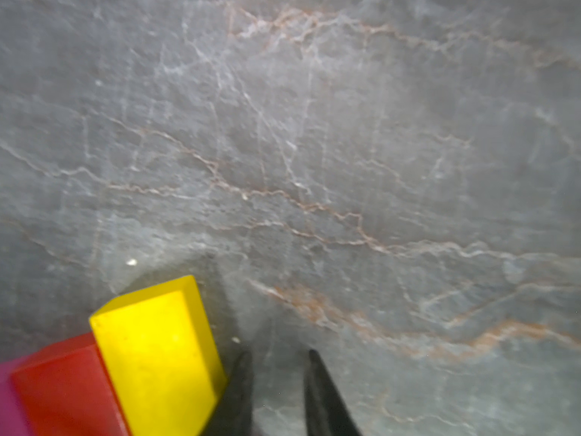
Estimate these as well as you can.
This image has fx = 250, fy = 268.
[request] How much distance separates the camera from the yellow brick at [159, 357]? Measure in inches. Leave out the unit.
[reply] 3
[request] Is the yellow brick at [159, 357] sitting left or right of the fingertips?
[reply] left
